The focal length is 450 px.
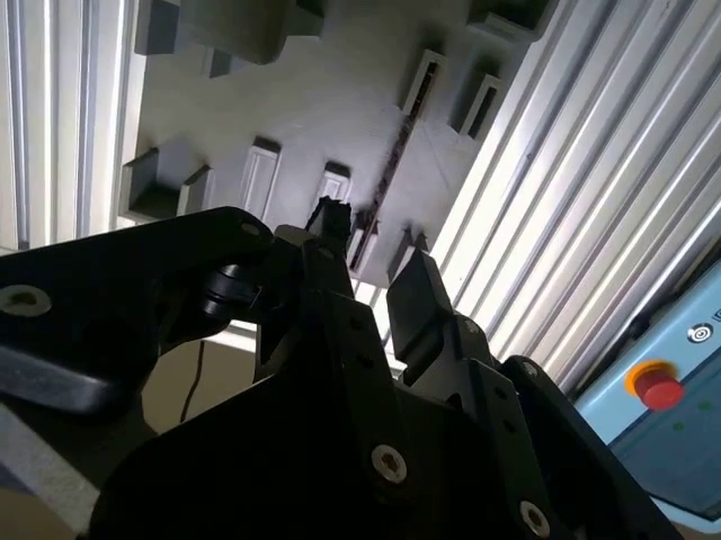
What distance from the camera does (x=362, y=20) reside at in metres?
0.248

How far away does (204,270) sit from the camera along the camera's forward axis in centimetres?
9.3

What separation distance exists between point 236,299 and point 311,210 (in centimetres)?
19.6

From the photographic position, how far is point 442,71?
0.259 meters

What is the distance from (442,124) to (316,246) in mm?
190

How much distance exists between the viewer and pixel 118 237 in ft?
0.277

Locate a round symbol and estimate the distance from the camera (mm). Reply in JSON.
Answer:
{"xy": [699, 333], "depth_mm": 319}

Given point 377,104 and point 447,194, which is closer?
point 377,104

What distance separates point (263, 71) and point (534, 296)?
250 millimetres

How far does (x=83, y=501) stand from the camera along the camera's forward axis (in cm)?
5.5

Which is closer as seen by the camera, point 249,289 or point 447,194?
point 249,289

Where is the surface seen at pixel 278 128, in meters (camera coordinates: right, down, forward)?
(-0.050, -0.087, 0.275)

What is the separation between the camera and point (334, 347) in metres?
0.079

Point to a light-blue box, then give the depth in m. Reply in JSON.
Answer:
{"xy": [687, 451], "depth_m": 0.382}

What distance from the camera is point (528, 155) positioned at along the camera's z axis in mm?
292

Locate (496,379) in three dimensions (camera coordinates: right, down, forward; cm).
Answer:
(2.9, 2.3, 9.4)

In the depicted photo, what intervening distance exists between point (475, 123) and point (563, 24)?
7.5cm

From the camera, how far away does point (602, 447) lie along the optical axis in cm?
9.3

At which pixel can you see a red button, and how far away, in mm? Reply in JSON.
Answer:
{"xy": [659, 388], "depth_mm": 322}

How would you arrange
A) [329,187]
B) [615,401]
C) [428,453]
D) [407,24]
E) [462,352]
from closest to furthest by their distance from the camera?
[428,453] < [462,352] < [407,24] < [329,187] < [615,401]
